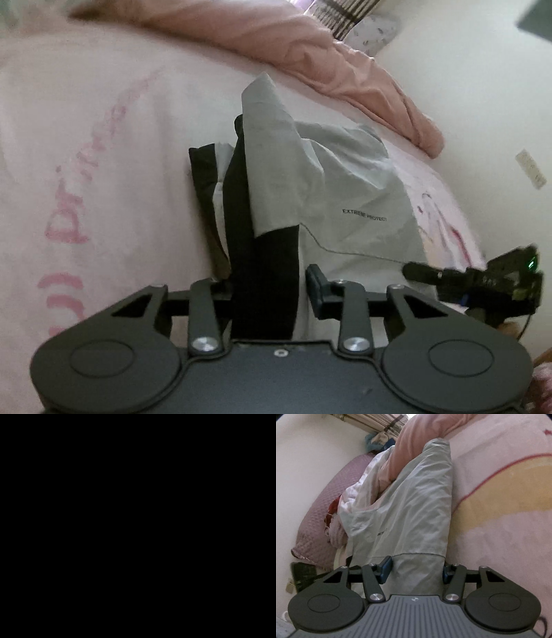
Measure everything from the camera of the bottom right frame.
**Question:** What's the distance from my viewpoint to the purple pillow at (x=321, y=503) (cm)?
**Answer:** ~110.9 centimetres

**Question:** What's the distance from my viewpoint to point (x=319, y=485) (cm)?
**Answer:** ~135.3 centimetres

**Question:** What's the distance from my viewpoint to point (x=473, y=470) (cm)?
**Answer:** ~16.5 centimetres

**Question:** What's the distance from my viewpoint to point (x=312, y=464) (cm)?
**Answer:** ~127.5 centimetres

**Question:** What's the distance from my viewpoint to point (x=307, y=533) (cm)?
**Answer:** ~90.6 centimetres

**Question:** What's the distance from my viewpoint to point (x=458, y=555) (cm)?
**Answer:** ~13.3 centimetres

